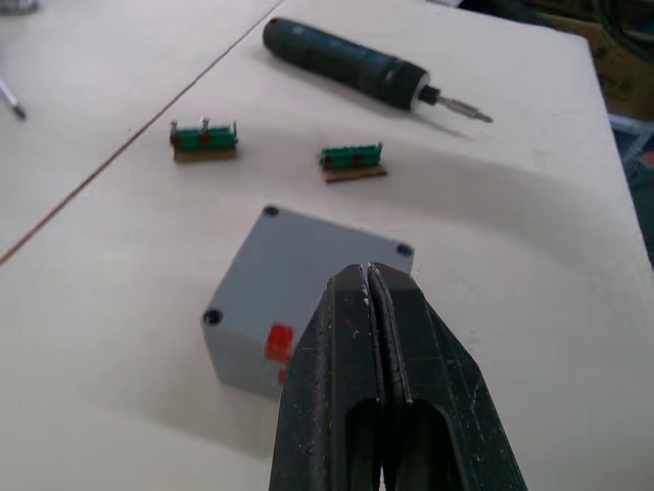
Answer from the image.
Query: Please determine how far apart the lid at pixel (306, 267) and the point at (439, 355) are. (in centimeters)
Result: About 11.8 cm, straight-line.
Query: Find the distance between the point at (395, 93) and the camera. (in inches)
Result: About 13.9 in from the camera.
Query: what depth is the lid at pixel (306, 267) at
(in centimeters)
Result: It's roughly 17.9 cm from the lens.
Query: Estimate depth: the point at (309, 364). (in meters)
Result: That's 0.066 m.
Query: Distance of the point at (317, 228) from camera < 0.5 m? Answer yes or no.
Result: Yes.
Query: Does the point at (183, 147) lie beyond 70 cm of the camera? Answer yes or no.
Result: No.
